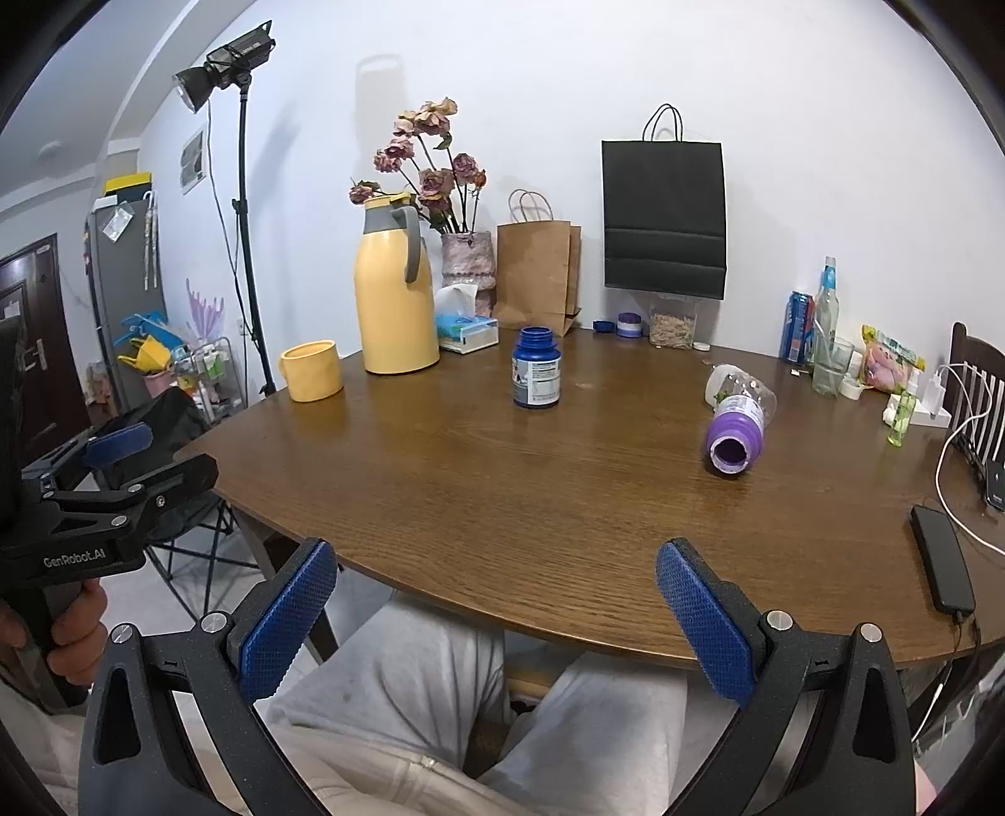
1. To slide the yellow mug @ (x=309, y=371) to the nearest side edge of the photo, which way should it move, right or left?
left
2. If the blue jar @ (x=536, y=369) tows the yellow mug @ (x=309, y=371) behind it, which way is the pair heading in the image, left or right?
right
